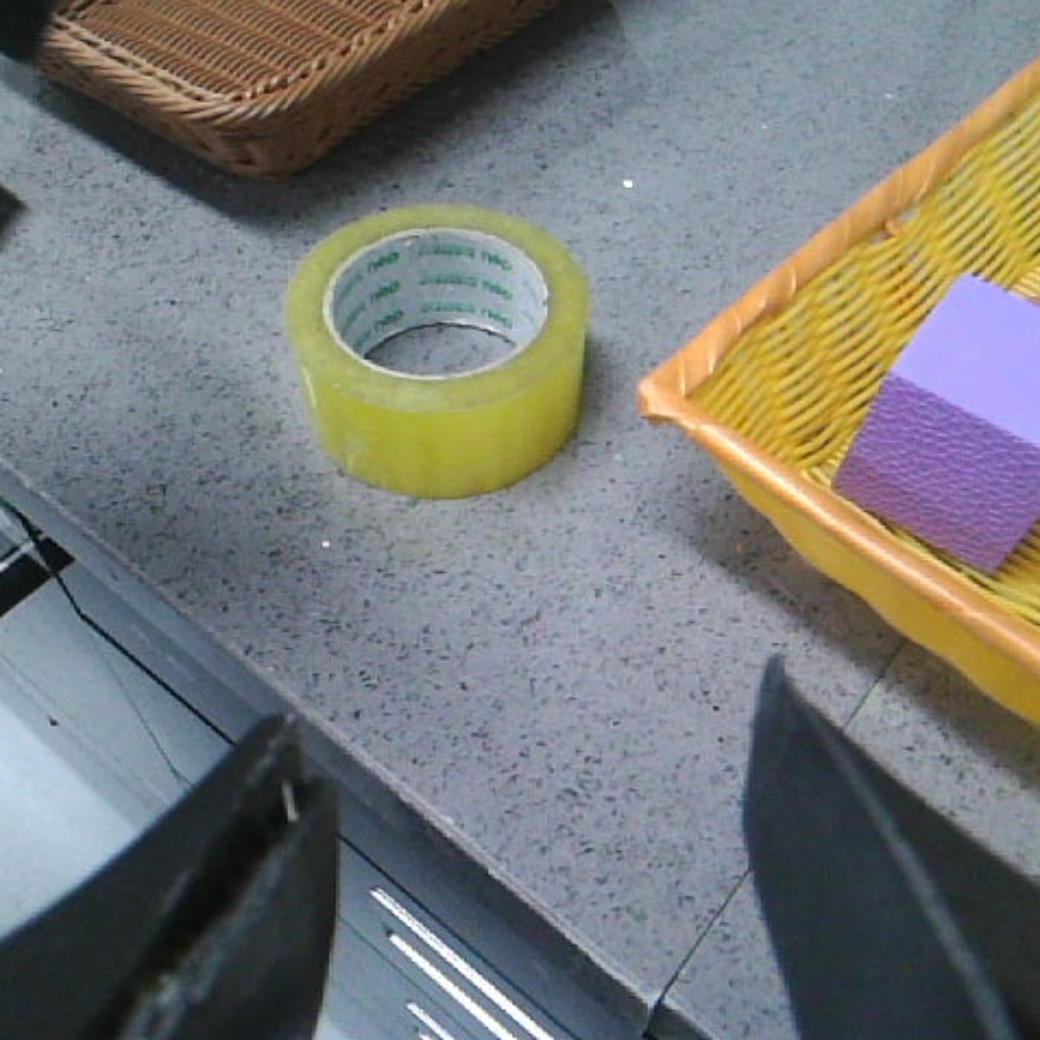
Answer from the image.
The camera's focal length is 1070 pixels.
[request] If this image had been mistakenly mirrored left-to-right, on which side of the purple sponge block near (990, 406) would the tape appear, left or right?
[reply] right
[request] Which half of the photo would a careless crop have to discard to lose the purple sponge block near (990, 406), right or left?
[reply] right
